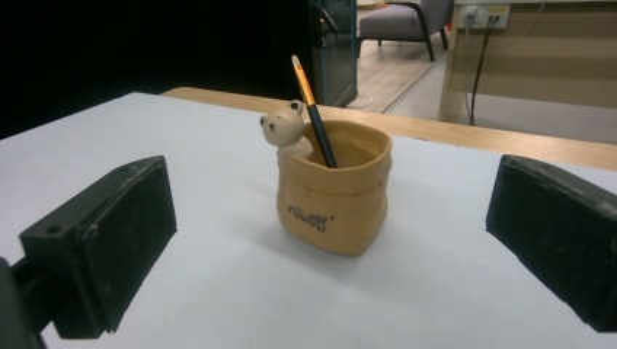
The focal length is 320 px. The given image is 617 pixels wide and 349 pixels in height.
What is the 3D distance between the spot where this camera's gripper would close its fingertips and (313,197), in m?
0.096

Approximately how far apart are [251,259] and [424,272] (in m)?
0.123

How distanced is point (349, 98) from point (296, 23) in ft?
2.842

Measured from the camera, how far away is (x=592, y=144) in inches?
14.20

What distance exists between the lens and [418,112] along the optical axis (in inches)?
80.58

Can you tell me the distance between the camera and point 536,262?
7.2 centimetres

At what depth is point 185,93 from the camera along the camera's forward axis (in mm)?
648

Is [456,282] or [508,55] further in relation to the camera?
[508,55]

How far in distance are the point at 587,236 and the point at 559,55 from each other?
4.905 feet

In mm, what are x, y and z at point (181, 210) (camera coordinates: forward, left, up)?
(295, 118, -34)

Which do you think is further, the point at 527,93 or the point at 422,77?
the point at 422,77

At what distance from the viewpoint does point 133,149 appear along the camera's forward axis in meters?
0.411

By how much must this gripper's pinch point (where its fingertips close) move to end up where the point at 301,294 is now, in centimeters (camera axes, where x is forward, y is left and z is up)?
(9.6, 1.3, -7.3)

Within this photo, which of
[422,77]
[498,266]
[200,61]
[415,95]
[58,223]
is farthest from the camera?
[422,77]

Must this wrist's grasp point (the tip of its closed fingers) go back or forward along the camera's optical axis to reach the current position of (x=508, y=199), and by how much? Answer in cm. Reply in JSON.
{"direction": "back", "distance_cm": 3.6}

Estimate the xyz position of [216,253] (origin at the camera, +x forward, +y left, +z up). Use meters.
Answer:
(0.244, 0.071, -0.062)

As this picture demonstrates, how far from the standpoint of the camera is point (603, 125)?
176.8cm

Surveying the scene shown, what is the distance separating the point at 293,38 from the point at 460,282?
4.613 ft

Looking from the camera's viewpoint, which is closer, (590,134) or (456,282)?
(456,282)

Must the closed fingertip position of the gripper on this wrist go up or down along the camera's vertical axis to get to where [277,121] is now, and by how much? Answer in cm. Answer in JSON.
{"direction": "up", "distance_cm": 4.0}

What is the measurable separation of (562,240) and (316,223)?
0.533ft

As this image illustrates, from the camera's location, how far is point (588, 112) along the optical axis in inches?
75.37

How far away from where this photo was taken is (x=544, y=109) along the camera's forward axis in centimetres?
200.1

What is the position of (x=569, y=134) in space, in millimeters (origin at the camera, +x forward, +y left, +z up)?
(1722, -1436, 218)

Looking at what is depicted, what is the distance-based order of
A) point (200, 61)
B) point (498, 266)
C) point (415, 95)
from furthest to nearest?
point (415, 95) → point (200, 61) → point (498, 266)

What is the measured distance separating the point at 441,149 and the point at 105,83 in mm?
1264

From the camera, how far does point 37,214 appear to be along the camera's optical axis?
0.310 metres
